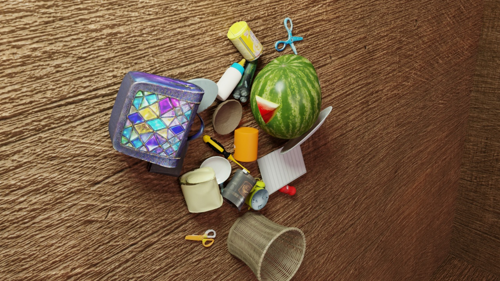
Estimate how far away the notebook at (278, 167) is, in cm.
134.8
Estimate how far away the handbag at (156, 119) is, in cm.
88.8
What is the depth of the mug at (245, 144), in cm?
118.4
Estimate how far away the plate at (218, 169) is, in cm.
113.1
